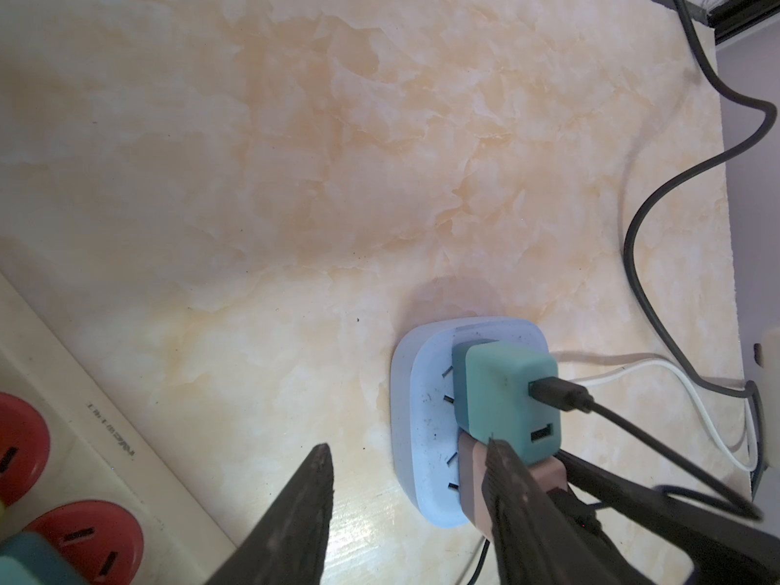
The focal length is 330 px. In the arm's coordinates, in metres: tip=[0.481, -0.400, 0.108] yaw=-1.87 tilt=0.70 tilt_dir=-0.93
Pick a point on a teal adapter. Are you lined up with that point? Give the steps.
Teal adapter: pixel (497, 368)
Spot straight below the gripper: (330, 396)
Gap right in the picture ≈ 0.058 m
Gap up in the picture ≈ 0.019 m
Picture right, in the arm's axes = (cos(yaw), sin(yaw)) = (cos(-1.87), sin(-1.87)) = (-0.295, -0.956)
Picture up, in the arm's axes = (-sin(yaw), cos(yaw)) = (0.956, -0.295)
Move = gap right × picture right + gap up × picture up = 0.058 × (-0.295, -0.956) + 0.019 × (0.956, -0.295) = (0.001, -0.061) m
Goal = tip + move = (0.481, -0.400) + (0.001, -0.061) = (0.482, -0.461) m
Distance to move = √(0.001² + (-0.061)²) = 0.061 m
Lined up (within 0.02 m)? 0.061 ≥ 0.02, so no
